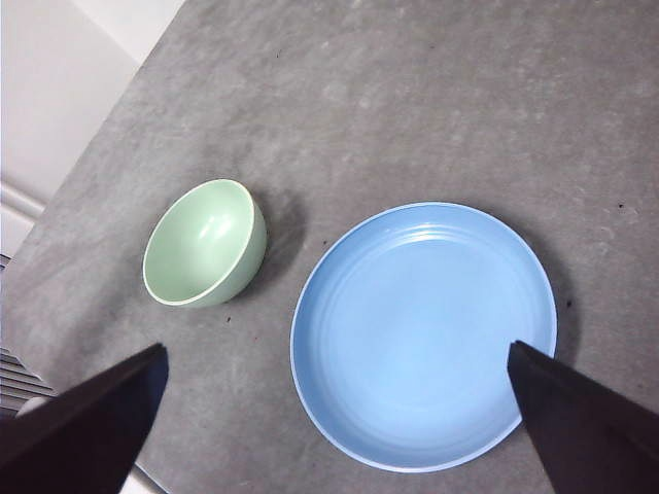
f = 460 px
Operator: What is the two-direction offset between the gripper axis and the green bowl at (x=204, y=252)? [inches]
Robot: left by 5.8in, down by 4.8in
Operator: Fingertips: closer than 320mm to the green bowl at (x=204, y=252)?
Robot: no
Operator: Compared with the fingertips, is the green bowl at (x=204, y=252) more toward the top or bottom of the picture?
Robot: top
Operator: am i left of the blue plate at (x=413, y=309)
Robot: yes
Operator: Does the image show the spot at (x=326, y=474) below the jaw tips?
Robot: yes
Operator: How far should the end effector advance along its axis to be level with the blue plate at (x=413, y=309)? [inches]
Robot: about 8.7in
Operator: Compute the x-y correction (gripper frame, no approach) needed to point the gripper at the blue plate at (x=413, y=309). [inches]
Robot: right by 2.3in, down by 4.3in
